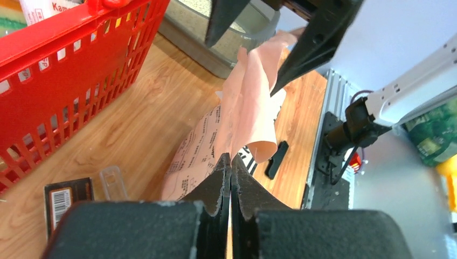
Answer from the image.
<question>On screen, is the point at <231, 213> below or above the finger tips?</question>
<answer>The point at <231, 213> appears below the finger tips in the photo.</answer>
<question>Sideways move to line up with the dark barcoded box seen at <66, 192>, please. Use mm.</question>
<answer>About 196 millimetres left.</answer>
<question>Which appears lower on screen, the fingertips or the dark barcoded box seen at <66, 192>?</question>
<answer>In the photo, the dark barcoded box seen at <66, 192> appears lower than the fingertips.</answer>
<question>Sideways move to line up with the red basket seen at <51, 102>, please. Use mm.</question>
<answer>About 171 millimetres left.</answer>
